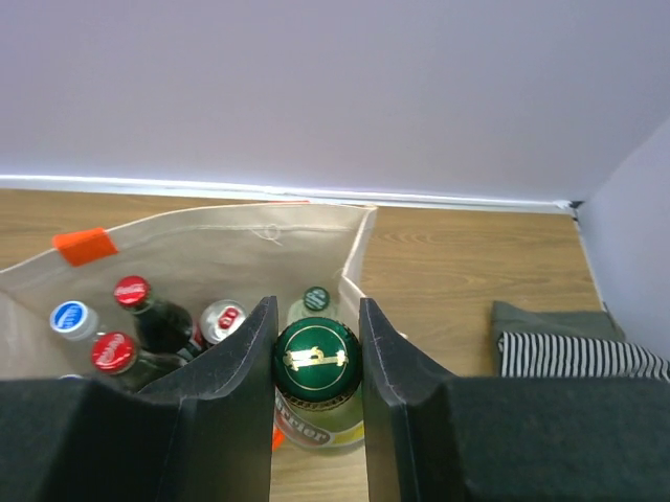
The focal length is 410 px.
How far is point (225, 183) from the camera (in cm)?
69.3
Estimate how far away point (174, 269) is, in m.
0.424
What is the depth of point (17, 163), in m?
0.655
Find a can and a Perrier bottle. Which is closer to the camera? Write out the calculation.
Can: pixel (222, 318), depth ≈ 44.0 cm
Perrier bottle: pixel (317, 361), depth ≈ 11.8 cm
Comparison: 11.8 < 44.0
Closer: Perrier bottle
